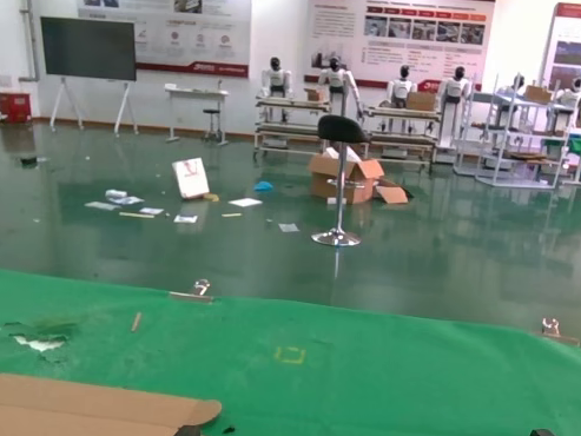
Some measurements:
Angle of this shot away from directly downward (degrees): 73
